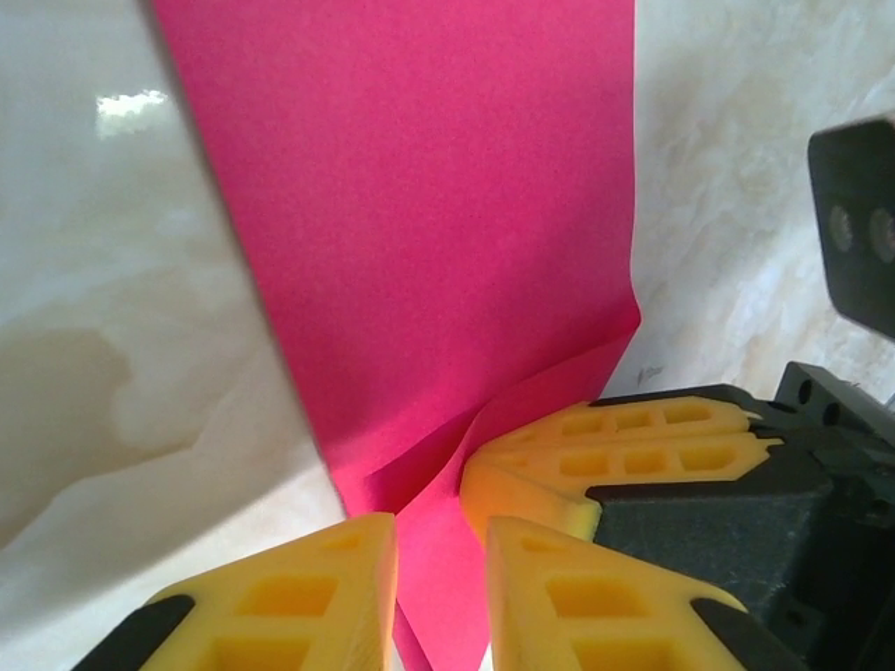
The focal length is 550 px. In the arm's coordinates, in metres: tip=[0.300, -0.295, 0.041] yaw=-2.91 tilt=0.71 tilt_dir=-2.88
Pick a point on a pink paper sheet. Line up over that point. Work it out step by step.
Pink paper sheet: at (424, 160)
Going straight down, the gripper lands at: (363, 469)
Offset right in the picture: about 0.017 m
Offset up in the picture: about 0.059 m
Picture right, in the arm's axes = (cos(yaw), sin(yaw)) = (cos(-2.91), sin(-2.91)) = (-0.973, -0.230)
Picture up, in the arm's axes = (-sin(yaw), cos(yaw)) = (0.230, -0.973)
Move = offset right * picture right + offset up * picture up = 0.017 * (-0.973, -0.230) + 0.059 * (0.230, -0.973) = (-0.003, -0.061) m
New position = tip + move = (0.300, -0.295) + (-0.003, -0.061) = (0.297, -0.356) m
Length of the move = sqrt((-0.003)^2 + (-0.061)^2) = 0.061 m
Lined up before moving (within 0.02 m)? 0.061 >= 0.02, so no
